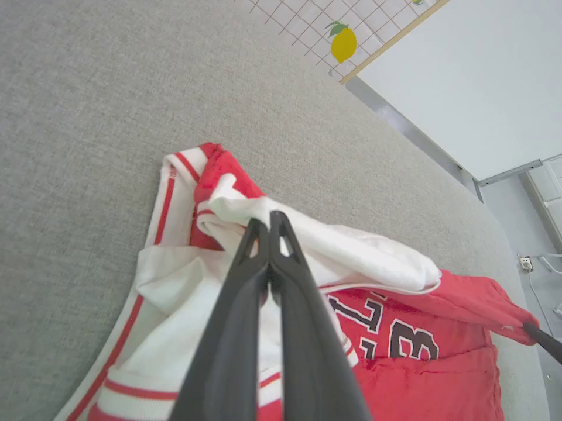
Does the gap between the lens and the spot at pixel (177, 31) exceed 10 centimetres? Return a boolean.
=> true
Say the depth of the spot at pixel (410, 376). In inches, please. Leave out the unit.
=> 10.0
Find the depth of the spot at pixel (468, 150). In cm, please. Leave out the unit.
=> 145.7
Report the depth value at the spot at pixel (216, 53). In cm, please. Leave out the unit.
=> 23.8
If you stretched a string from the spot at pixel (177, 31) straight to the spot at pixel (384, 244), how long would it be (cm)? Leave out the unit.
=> 22.6
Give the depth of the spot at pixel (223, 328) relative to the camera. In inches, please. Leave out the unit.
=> 2.5
